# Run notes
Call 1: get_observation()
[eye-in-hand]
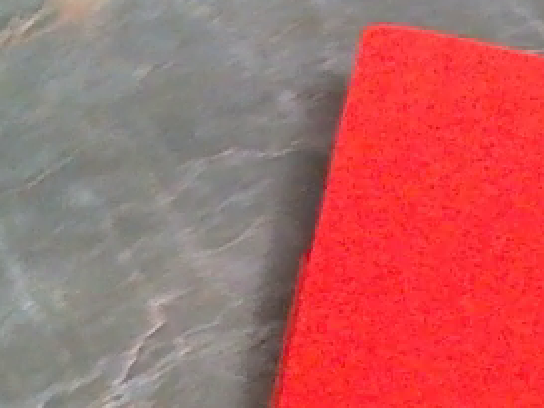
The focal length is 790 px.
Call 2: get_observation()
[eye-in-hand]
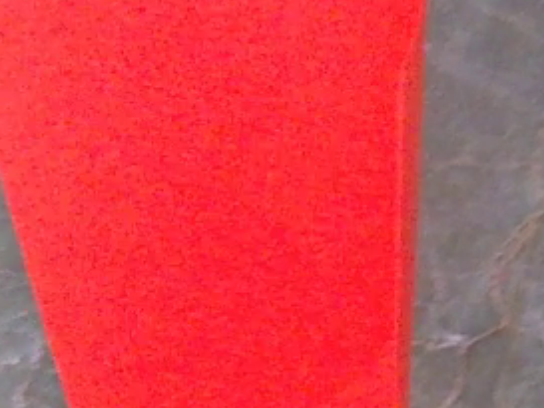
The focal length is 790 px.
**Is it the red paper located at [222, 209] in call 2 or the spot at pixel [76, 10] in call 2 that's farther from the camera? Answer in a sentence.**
Given the red paper located at [222, 209] in call 2 and the spot at pixel [76, 10] in call 2, the farther one from the lens is the spot at pixel [76, 10] in call 2.

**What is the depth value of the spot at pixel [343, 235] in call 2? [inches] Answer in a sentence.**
From where the picture was taken, the spot at pixel [343, 235] in call 2 is about 5.6 inches away.

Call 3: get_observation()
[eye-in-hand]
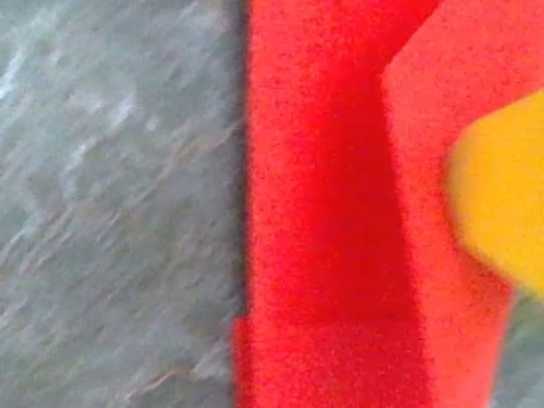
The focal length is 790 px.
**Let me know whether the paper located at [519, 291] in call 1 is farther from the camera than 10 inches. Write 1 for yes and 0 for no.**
0

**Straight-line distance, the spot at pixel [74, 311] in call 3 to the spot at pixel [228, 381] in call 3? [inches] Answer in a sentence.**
The straight-line distance between the spot at pixel [74, 311] in call 3 and the spot at pixel [228, 381] in call 3 is 1.0 inches.

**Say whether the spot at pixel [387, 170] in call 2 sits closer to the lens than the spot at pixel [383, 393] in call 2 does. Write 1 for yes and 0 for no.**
0

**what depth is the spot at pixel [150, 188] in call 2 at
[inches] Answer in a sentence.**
Relative to the camera, the spot at pixel [150, 188] in call 2 sits at a depth of 5.9 inches.

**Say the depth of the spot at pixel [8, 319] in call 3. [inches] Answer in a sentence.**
The z-distance from the camera to the spot at pixel [8, 319] in call 3 is 3.9 inches.

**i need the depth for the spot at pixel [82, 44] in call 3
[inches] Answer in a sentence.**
From the lens, the spot at pixel [82, 44] in call 3 is about 4.3 inches away.

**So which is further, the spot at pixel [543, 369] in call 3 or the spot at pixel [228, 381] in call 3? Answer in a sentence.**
Out of the spot at pixel [543, 369] in call 3 and the spot at pixel [228, 381] in call 3, the one further from the camera is the spot at pixel [543, 369] in call 3.

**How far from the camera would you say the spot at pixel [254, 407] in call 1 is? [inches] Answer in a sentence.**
The distance from the camera to the spot at pixel [254, 407] in call 1 comes out to 6.8 inches.

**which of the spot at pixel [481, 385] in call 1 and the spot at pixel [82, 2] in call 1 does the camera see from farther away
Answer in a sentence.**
Between the spot at pixel [481, 385] in call 1 and the spot at pixel [82, 2] in call 1, the greater distance from the camera belongs to the spot at pixel [82, 2] in call 1.

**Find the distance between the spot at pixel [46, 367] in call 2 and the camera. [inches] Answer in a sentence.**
Seen from the camera, the spot at pixel [46, 367] in call 2 lies at a depth of 5.4 inches.

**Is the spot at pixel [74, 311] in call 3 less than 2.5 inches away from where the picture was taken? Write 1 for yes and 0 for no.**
0

